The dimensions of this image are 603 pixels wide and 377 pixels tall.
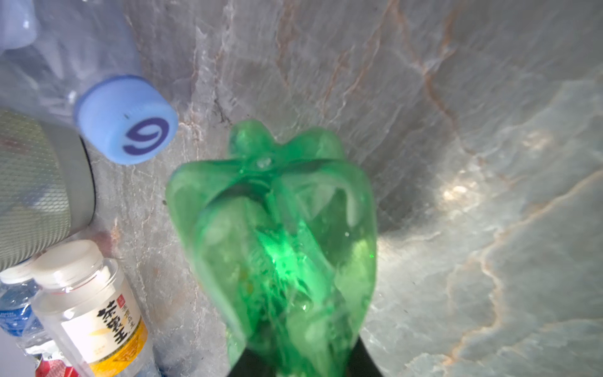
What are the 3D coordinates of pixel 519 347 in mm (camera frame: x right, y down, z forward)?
(101, 73, 99)

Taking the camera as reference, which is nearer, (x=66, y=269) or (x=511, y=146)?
(x=511, y=146)

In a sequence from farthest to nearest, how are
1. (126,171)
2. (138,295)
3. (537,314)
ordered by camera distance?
1. (138,295)
2. (126,171)
3. (537,314)

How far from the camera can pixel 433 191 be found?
87 mm

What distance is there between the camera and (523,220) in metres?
0.079

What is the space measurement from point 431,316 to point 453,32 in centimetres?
12.0

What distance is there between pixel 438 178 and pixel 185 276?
0.201 meters

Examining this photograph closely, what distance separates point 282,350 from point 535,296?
10.6 cm

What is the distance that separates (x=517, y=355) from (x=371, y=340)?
6.9 cm

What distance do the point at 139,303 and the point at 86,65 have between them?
256 mm

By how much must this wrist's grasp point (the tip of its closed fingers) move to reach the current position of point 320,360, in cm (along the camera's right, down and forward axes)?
(0.5, -0.4, -3.5)

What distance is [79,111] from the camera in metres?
0.077

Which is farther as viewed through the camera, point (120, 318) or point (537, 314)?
point (120, 318)

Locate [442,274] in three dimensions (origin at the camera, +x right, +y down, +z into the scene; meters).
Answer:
(0.064, 0.040, 0.099)

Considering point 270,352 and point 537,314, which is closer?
point 270,352

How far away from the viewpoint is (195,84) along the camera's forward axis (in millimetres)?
107

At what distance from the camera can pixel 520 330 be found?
0.096 meters

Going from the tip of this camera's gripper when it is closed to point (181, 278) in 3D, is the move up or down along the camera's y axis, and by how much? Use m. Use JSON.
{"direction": "down", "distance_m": 0.029}

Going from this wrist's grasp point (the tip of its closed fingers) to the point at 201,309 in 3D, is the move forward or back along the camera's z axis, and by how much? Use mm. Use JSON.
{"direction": "forward", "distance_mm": 100}

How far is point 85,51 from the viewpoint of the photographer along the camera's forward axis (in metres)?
0.079

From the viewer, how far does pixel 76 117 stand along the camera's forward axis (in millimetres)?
79

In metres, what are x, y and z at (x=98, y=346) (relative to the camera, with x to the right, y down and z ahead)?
(-0.190, 0.142, 0.195)

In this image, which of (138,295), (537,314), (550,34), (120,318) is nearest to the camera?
(550,34)

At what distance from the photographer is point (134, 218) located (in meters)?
0.177

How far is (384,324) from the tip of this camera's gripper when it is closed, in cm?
6.1

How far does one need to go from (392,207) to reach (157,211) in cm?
16.7

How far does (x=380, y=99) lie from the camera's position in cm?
8.1
